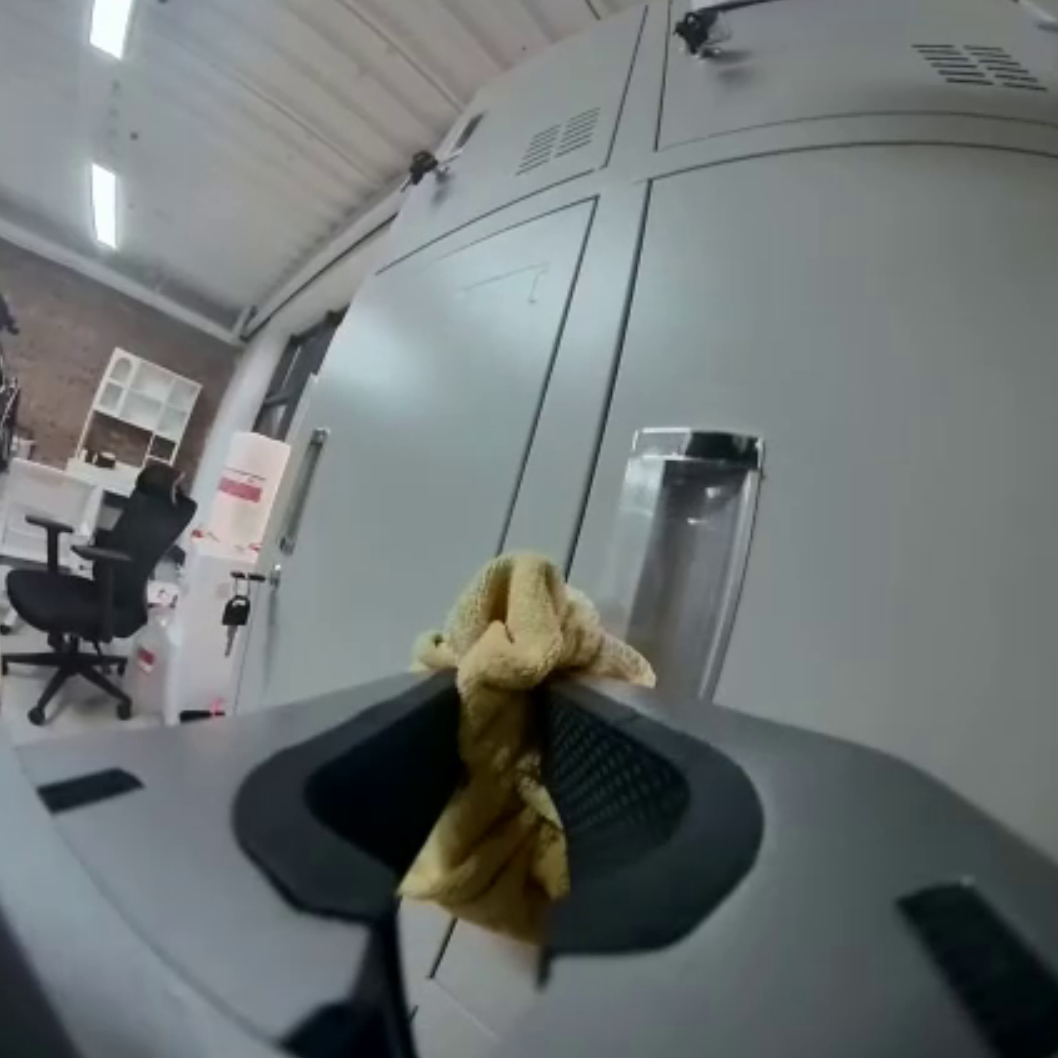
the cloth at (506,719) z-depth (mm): 104
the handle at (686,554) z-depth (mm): 108
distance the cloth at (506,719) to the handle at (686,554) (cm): 7.4
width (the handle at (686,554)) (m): 0.042
